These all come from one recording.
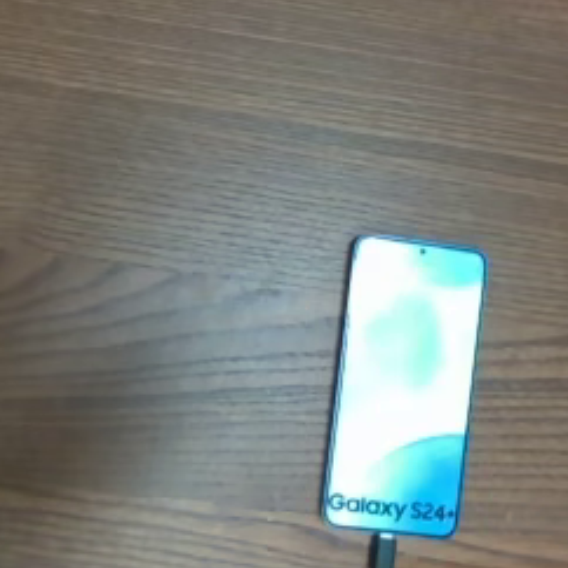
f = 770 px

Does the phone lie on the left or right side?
right
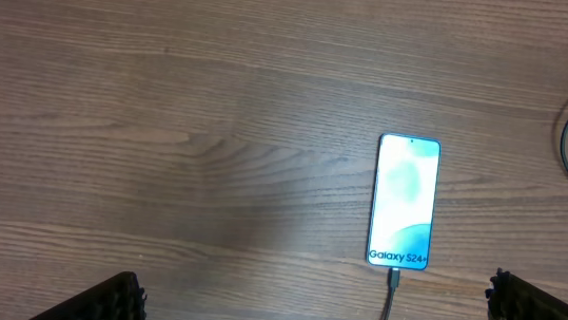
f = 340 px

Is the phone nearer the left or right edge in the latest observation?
right
